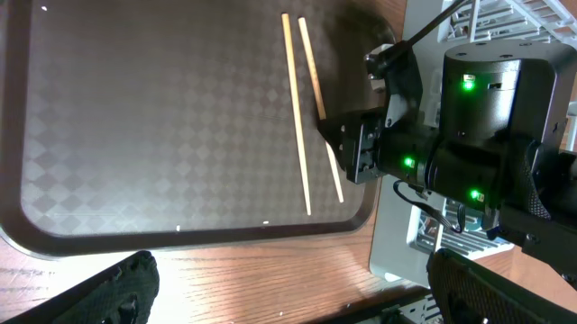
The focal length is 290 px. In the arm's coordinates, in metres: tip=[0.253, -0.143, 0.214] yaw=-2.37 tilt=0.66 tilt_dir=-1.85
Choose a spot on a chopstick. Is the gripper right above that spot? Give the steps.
Chopstick: at (301, 19)
Going straight down, the gripper lands at: (158, 169)
Error right in the picture ~ 0.160 m
Error up in the picture ~ 0.163 m
Picture right, in the arm's axes = (cos(yaw), sin(yaw)) = (cos(-2.37), sin(-2.37)) = (-0.717, -0.697)
Picture up, in the arm's axes = (-sin(yaw), cos(yaw)) = (0.697, -0.717)
Move = error right * picture right + error up * picture up = 0.160 * (-0.717, -0.697) + 0.163 * (0.697, -0.717) = (-0.001, -0.228) m
Target = tip + move = (0.253, -0.143) + (-0.001, -0.228) = (0.252, -0.371) m
Distance to move = sqrt((-0.001)**2 + (-0.228)**2) = 0.228 m
Lined up (within 0.02 m)? 0.228 >= 0.02, so no
